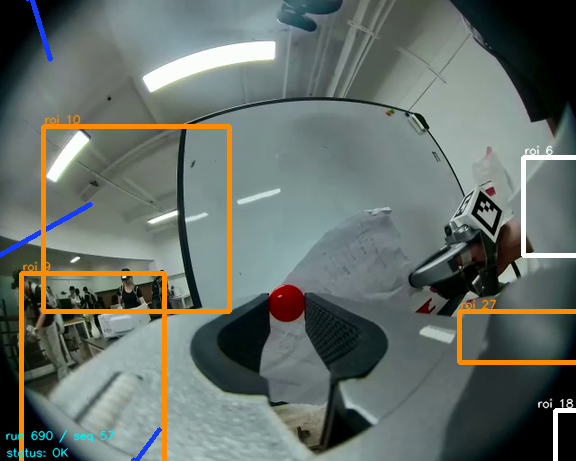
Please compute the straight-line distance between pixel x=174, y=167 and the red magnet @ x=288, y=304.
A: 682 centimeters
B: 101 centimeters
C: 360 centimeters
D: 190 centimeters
C: 360 centimeters
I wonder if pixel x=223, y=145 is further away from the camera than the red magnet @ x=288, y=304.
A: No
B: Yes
B: Yes
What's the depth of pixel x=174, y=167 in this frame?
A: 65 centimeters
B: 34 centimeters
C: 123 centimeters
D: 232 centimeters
D: 232 centimeters
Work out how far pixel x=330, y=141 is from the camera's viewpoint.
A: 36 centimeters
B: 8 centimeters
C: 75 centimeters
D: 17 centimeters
A: 36 centimeters
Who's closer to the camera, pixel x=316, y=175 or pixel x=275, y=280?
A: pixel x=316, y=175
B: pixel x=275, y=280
B: pixel x=275, y=280
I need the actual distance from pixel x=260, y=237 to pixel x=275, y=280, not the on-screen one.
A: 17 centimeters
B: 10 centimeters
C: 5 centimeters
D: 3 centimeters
B: 10 centimeters
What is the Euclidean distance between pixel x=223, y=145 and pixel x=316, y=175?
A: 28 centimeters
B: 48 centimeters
A: 28 centimeters
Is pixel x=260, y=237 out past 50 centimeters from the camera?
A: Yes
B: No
B: No
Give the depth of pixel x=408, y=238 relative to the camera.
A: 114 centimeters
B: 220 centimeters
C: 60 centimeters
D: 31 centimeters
D: 31 centimeters
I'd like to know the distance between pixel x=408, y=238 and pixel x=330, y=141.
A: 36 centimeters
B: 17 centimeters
A: 36 centimeters
